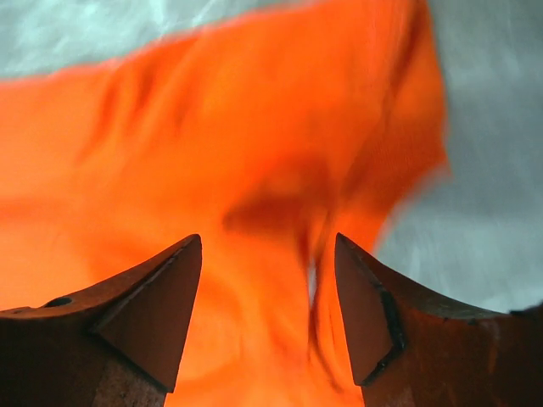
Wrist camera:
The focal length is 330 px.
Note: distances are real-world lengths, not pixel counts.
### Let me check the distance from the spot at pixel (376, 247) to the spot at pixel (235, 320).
around 10.3 centimeters

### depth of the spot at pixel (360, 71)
around 14.9 centimeters

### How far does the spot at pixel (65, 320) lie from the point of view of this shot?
around 5.6 centimeters

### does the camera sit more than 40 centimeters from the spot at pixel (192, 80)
no

